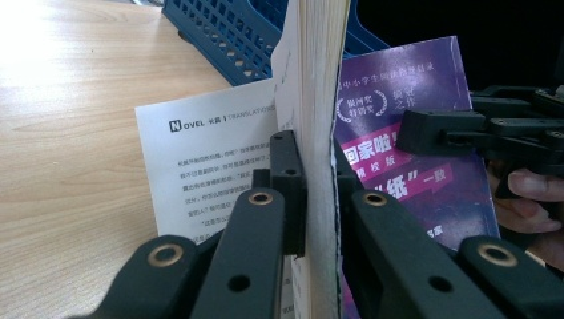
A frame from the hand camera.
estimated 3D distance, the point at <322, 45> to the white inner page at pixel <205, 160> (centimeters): 9
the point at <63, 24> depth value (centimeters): 30
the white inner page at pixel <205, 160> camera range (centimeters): 15
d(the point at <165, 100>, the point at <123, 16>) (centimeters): 17
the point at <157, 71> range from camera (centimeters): 31
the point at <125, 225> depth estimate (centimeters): 18
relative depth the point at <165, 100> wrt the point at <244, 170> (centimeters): 13
